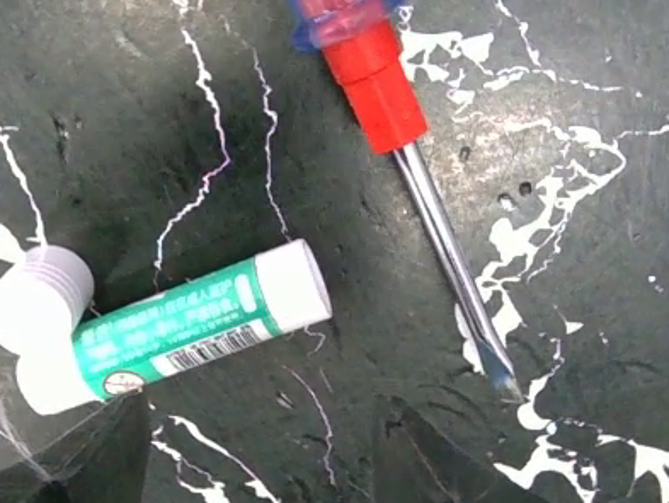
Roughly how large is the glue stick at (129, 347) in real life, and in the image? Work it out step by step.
Actual size ≈ 7.7 cm
Edges: (20, 388), (320, 276)
Size in pixels = √((320 - 20)² + (388 - 276)²) = 320 px
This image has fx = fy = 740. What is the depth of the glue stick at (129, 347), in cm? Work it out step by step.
Depth = focal length × actual size / size in pixels = 740 × 7.7 / 320 = 17.8 cm
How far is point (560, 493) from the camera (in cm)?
21.6
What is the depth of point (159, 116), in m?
0.165
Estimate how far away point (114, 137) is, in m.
0.167
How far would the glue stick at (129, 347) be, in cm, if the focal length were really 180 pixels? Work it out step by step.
Depth = focal length × actual size / size in pixels = 180 × 7.7 / 320 = 4.3 cm
